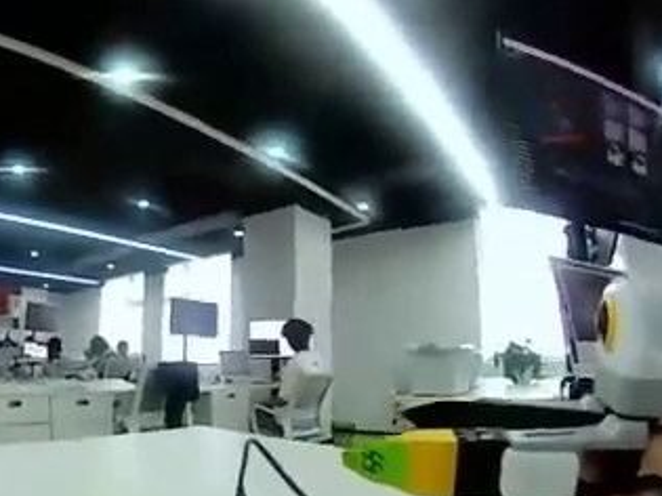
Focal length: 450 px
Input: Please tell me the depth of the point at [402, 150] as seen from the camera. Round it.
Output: Roughly 416 cm from the viewpoint.
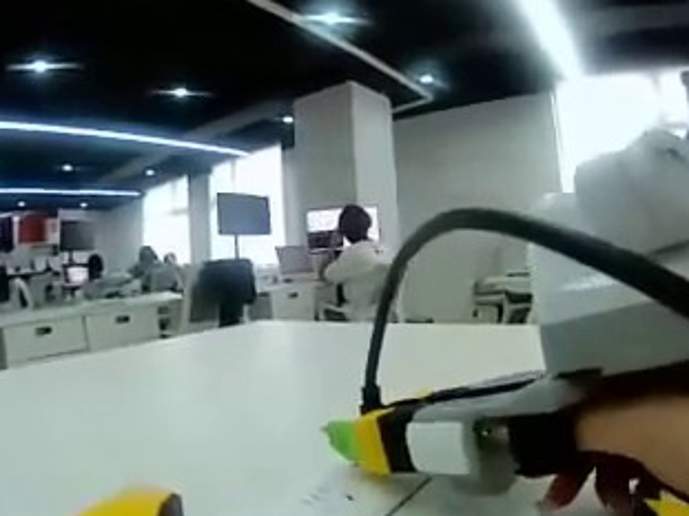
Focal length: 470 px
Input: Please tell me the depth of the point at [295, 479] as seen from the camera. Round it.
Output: Roughly 23 cm from the viewpoint.
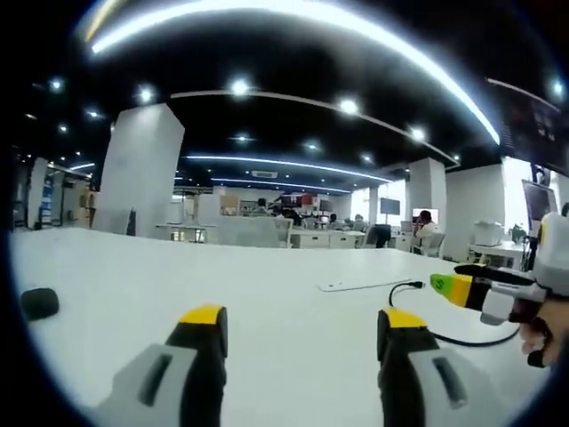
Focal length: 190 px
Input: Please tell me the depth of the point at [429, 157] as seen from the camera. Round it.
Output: Roughly 393 cm from the viewpoint.
